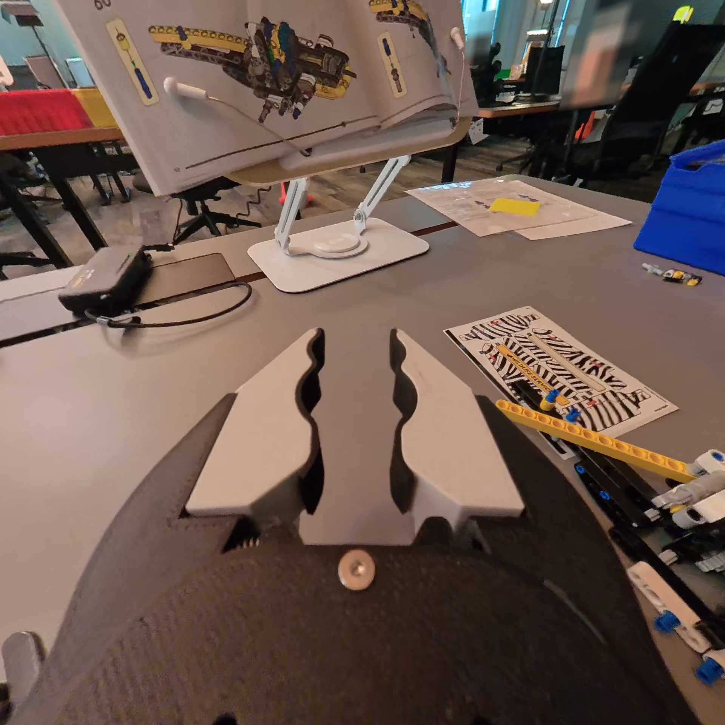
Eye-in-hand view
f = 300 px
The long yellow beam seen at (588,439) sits 17.7 centimeters from the camera.
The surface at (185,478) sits 6.9 centimeters from the camera.
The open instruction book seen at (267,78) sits 21.6 centimeters from the camera.
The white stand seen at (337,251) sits 41.0 centimeters from the camera.
